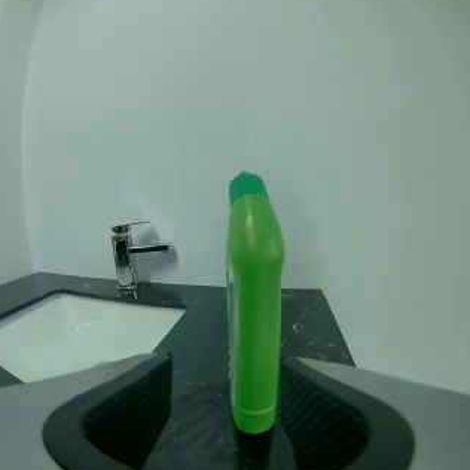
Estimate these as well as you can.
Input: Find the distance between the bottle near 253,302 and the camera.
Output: The bottle near 253,302 is at a depth of 150 mm.
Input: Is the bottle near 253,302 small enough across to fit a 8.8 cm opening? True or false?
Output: True.
